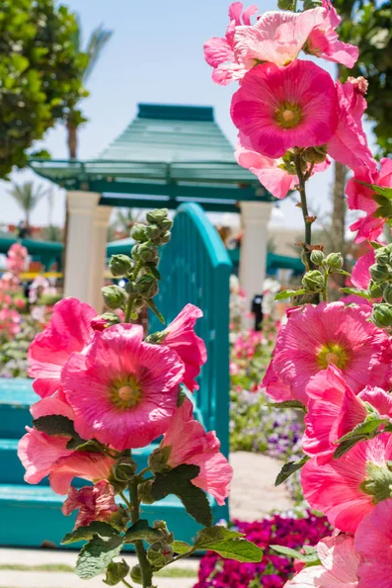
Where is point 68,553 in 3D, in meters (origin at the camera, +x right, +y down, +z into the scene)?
(-0.55, 1.12, 3.23)

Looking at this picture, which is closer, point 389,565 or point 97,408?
point 389,565

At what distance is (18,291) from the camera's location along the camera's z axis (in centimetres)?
958

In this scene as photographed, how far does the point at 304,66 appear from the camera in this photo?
0.78m

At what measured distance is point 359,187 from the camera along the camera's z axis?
893 mm

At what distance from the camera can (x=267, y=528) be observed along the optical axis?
98.3 inches

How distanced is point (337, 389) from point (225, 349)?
8.10 feet

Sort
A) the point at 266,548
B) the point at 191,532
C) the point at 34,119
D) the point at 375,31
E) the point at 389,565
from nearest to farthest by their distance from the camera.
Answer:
the point at 389,565
the point at 266,548
the point at 191,532
the point at 375,31
the point at 34,119

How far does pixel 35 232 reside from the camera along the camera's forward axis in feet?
135

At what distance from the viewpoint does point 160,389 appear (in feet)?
2.33

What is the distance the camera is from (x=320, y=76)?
781 millimetres

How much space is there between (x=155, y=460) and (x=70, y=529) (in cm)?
254

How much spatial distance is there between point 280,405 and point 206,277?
259cm

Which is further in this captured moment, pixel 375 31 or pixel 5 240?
pixel 5 240

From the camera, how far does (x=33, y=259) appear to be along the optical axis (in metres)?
35.9

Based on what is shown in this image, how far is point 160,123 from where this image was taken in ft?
42.1

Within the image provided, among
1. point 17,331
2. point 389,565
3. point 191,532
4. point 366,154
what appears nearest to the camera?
point 389,565

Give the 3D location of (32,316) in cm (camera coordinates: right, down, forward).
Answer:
(-192, 27, 875)

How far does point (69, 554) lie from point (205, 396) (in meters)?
0.90

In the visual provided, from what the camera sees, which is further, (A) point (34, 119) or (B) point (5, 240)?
(B) point (5, 240)

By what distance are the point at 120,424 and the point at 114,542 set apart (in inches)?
4.3

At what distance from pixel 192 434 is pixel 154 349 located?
5.0 inches

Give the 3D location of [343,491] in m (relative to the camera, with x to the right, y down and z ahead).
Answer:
(0.13, 0.17, 0.66)
